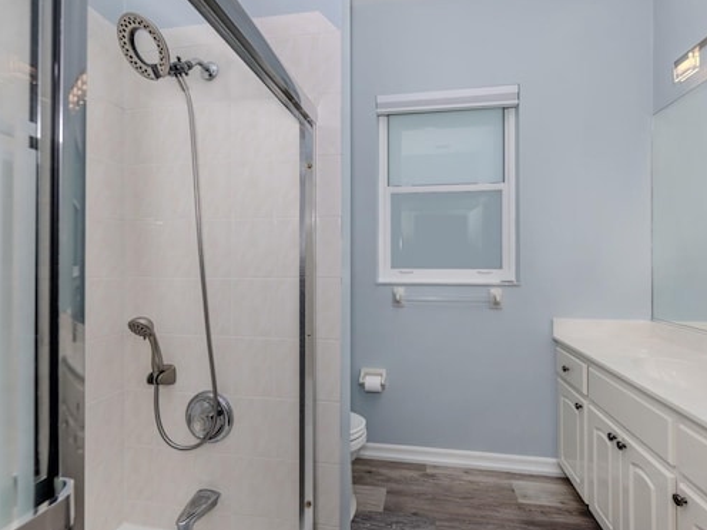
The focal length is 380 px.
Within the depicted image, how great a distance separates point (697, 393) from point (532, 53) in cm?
189

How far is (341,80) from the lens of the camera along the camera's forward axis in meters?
1.23

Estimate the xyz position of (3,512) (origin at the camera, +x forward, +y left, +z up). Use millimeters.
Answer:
(390, 356, -251)

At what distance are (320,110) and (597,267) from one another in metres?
1.78

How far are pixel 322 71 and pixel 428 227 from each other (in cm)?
131

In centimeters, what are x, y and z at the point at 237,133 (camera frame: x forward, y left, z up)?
(118, 36, 41)

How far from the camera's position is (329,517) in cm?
121

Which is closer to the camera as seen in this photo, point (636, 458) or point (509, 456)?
point (636, 458)

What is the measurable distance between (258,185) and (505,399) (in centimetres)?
185

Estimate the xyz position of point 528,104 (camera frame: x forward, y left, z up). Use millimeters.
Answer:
(2172, -996, 915)

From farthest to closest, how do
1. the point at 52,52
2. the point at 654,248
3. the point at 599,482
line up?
the point at 654,248 > the point at 599,482 > the point at 52,52

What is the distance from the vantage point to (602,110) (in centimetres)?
211

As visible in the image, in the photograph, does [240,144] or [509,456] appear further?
[509,456]

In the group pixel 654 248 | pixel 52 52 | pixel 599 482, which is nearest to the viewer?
pixel 52 52

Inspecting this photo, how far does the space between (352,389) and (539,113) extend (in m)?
1.96

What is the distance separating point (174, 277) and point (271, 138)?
1.72 ft

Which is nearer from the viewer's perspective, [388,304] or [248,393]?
[248,393]

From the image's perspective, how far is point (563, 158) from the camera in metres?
2.14

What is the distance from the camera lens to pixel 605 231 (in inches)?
82.9

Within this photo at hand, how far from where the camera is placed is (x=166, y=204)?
1.18 metres

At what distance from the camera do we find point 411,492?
76.6 inches

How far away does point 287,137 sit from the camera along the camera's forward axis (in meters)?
1.19

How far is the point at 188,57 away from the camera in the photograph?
1065 millimetres
